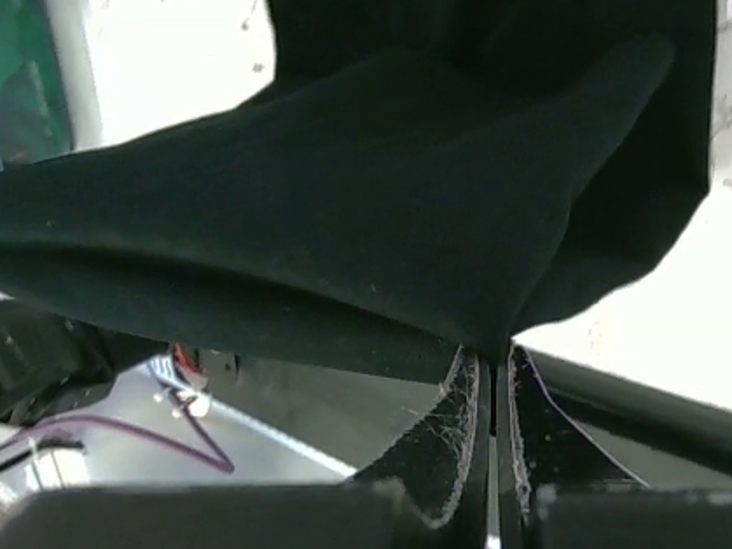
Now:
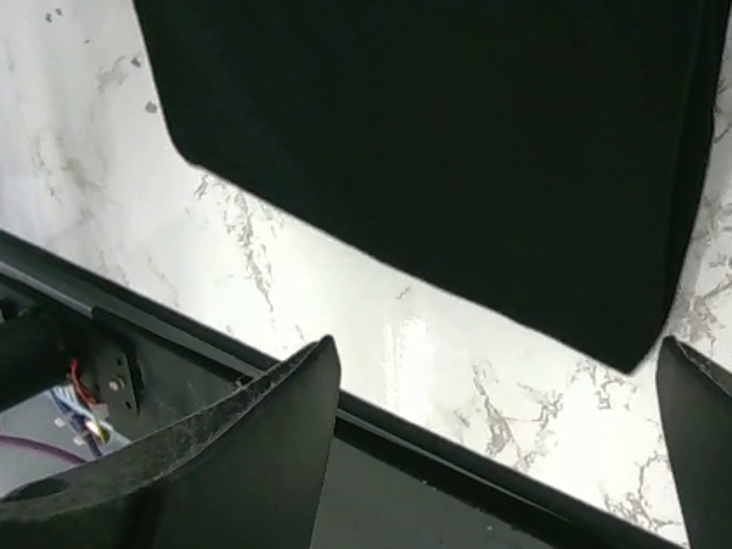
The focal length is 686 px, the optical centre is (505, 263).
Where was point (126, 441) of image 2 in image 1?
[225, 409]
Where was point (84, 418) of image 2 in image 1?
[179, 392]
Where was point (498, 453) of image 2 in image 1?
[597, 358]
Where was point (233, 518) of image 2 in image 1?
on the gripper
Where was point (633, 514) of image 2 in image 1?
out of view
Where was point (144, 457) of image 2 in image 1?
on the gripper
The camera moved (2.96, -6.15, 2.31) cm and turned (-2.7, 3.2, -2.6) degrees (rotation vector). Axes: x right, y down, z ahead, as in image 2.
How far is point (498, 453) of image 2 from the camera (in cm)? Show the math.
Match in image 1: (597, 358)
Lens distortion: small
With the camera's turn undone = (597, 358) rotated by (2.7, -3.2, 2.6) degrees = (554, 328)
Parallax in y = 328 - 453 = -125 px
Pixels from centre = 328 - 263 = 65 px
Depth = (focal length * move down - pixels from centre * move ahead) / parallax = (686 * (-6.15) - 65 * 2.31) / (-125) = (-4218.9 - 150.15) / (-125) = -4369.05 / (-125) = 35.0 cm
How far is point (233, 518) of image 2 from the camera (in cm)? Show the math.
Match in image 1: it moves with the camera, so can't triangulate
Depth ≈ 9.2 cm
